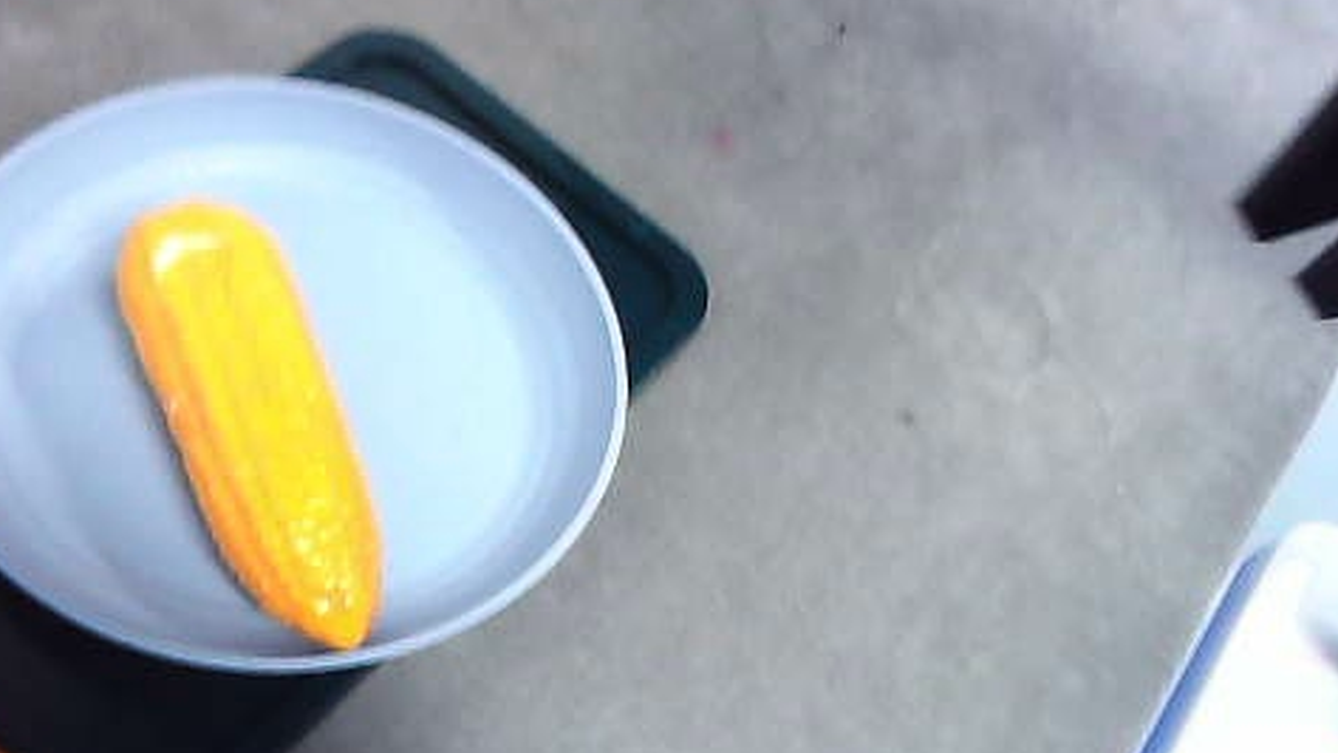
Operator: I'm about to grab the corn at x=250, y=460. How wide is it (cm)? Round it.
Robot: 5 cm
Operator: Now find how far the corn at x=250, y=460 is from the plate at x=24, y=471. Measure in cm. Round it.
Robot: 7 cm
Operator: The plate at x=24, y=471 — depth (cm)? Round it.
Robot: 36 cm
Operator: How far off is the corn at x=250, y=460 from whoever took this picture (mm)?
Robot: 352 mm
